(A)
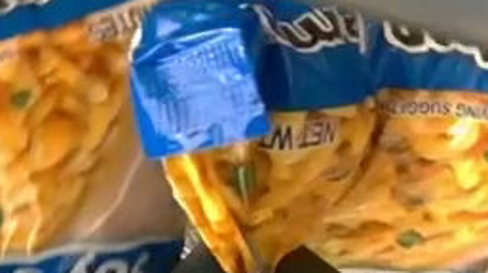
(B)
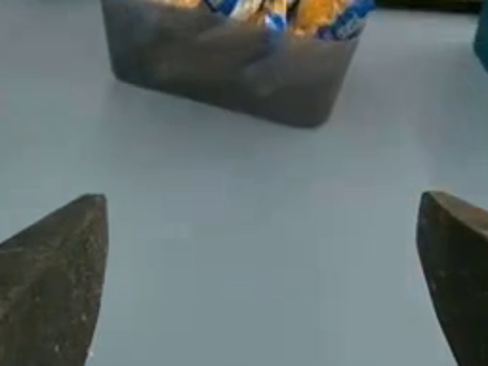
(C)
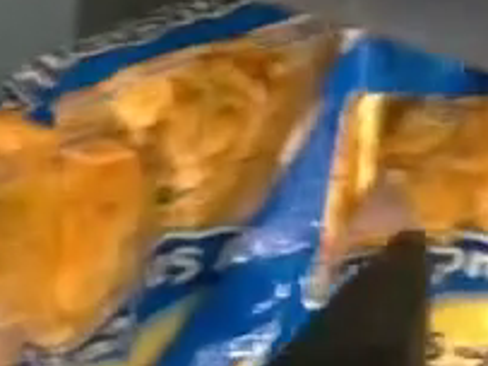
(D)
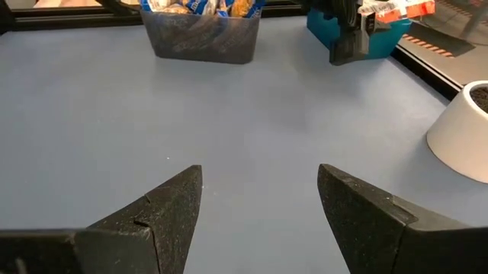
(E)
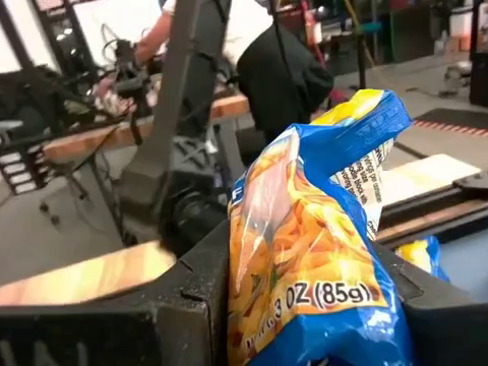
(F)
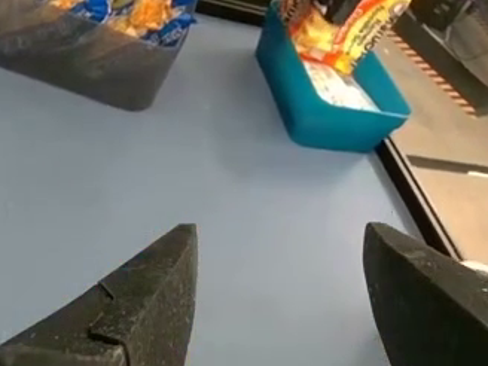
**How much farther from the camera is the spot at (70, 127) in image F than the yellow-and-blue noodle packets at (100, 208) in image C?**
264 mm.

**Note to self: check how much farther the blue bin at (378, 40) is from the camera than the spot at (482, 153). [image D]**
171 mm.

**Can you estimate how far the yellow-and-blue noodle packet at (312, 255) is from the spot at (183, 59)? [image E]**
247 mm.

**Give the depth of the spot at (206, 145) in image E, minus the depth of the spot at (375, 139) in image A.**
181 mm.

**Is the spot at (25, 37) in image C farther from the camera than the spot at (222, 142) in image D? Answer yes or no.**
No.

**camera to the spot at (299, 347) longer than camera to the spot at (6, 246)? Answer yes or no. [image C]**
No.

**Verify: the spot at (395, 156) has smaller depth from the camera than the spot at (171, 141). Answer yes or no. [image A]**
No.

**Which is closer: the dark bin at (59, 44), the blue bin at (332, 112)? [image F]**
The dark bin.

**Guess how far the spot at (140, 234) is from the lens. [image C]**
145 mm.

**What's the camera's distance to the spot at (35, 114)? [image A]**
89 mm.

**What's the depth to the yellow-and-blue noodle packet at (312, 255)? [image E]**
66 mm.

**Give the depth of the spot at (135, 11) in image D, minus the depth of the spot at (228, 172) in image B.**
97 mm.

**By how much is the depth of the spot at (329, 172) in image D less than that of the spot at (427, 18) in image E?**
4217 mm.

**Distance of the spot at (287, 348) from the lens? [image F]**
351 mm.

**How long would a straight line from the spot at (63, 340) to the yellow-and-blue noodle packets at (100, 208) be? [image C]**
24 mm.

